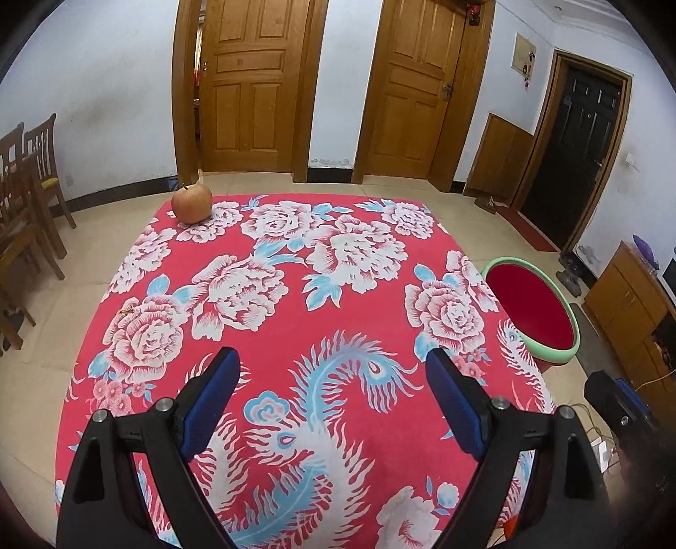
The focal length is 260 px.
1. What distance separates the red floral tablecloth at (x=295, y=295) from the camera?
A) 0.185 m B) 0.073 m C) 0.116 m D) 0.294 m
D)
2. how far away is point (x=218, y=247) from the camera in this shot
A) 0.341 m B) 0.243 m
A)
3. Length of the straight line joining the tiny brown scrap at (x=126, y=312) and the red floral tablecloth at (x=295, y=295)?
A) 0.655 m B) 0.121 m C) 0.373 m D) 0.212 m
D)
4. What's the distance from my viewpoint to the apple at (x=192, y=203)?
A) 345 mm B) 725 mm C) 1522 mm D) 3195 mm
A)
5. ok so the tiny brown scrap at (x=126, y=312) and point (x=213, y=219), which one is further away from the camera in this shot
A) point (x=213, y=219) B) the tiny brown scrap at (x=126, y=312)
A)
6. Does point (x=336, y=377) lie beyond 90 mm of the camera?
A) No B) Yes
B)
